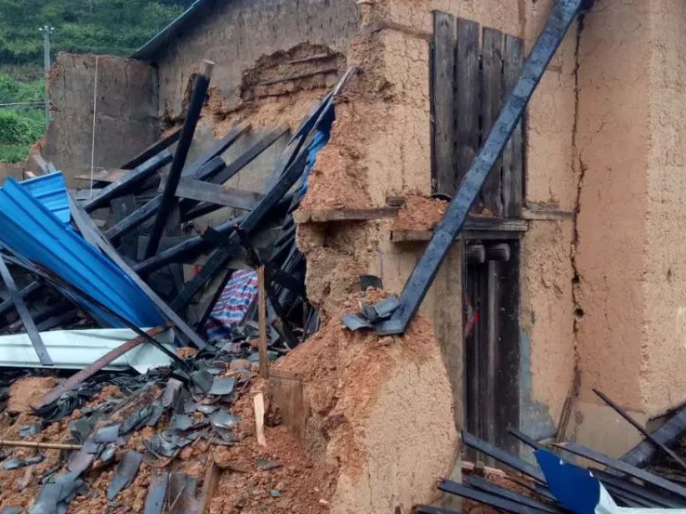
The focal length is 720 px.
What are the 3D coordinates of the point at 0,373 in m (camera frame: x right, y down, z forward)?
(-3.17, 1.08, 6.56)

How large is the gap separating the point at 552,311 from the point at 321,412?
10.2 feet

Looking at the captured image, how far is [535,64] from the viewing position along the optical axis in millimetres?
5821

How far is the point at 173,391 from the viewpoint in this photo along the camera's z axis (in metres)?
5.18

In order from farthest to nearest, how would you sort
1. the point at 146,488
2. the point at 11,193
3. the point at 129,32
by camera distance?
1. the point at 129,32
2. the point at 11,193
3. the point at 146,488

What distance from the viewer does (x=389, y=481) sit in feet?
14.5

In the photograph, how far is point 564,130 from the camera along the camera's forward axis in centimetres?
688

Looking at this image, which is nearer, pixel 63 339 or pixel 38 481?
pixel 38 481

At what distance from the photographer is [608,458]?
18.6 feet

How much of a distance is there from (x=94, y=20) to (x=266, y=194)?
36.3 meters

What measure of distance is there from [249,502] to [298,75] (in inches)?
250

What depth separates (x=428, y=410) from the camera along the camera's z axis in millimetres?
4700

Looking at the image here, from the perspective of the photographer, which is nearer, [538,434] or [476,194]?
[476,194]

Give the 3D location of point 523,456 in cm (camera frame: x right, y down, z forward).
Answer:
(168, 186, 680)

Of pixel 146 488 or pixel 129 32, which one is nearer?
pixel 146 488

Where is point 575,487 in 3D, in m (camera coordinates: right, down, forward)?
(1.41, 1.40, 4.46)

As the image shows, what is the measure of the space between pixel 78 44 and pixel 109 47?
162cm

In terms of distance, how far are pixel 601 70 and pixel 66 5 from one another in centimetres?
3895

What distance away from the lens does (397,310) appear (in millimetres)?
4608

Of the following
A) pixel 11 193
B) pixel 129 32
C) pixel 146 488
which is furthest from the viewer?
pixel 129 32

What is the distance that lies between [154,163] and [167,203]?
1540mm

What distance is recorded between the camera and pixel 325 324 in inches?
194

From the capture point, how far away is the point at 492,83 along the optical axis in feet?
19.7
